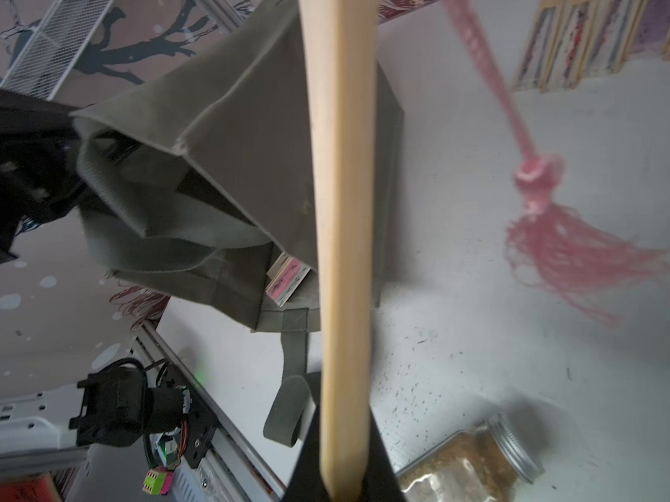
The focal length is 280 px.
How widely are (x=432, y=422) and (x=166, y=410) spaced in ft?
1.354

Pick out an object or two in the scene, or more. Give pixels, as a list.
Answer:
- fan (342, 217)

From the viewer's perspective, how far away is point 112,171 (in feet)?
0.563

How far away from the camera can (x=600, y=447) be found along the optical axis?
19.9 cm

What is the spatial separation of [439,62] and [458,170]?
0.188 metres

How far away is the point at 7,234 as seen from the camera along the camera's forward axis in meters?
0.177

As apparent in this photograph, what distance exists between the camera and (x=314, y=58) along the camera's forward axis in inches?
1.73

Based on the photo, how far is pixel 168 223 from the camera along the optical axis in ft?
0.716

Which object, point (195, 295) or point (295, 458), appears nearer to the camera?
point (295, 458)

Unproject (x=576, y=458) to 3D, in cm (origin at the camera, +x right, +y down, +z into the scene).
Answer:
(17.8, 14.2, 20.4)

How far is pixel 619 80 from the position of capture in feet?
0.873

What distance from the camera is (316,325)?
385 mm

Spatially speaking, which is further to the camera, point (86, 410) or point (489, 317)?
point (86, 410)

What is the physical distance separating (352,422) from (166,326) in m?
0.712

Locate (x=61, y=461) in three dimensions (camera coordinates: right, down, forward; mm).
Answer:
(-588, 424, 623)

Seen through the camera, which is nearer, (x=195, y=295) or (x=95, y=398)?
(x=195, y=295)

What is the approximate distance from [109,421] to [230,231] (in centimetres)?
33.3

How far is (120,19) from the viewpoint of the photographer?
59.0 cm
